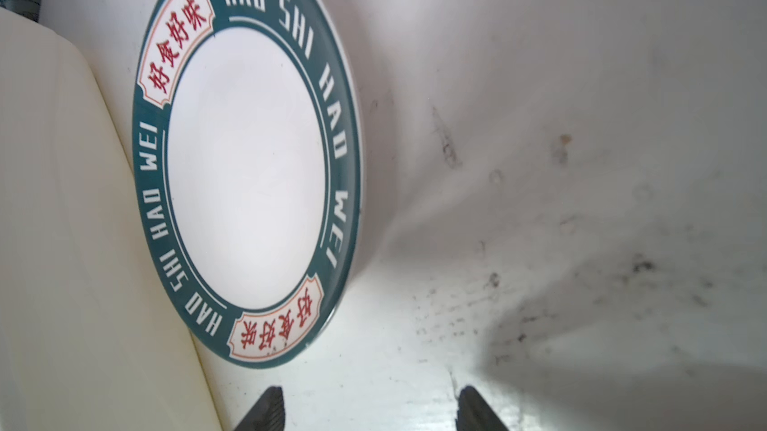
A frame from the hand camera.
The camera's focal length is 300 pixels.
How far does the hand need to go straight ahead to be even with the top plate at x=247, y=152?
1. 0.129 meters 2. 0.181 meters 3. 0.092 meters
3.
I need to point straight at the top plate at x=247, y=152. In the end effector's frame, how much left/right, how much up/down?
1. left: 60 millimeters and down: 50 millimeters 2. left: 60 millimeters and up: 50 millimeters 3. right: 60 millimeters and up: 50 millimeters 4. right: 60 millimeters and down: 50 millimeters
2.
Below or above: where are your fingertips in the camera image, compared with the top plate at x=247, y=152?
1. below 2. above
1.
